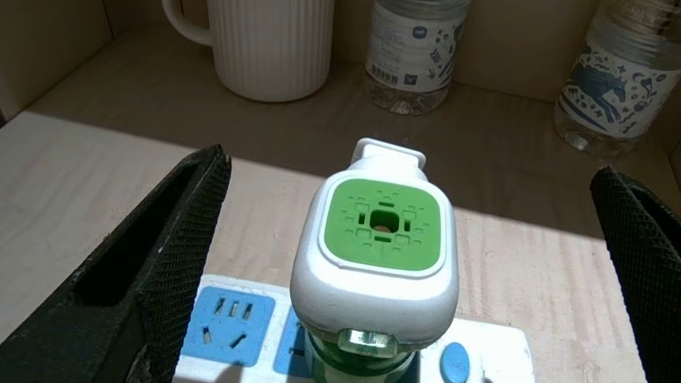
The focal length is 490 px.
- nearest to cam (pixel (x=471, y=308)|pixel (x=633, y=209)): pixel (x=633, y=209)
- greater camera distance (pixel (x=86, y=320), pixel (x=557, y=240)): pixel (x=557, y=240)
- camera-to-pixel (x=290, y=308) distance (cm): 22.1
- pixel (x=577, y=3) depth estimate (cm): 34.9
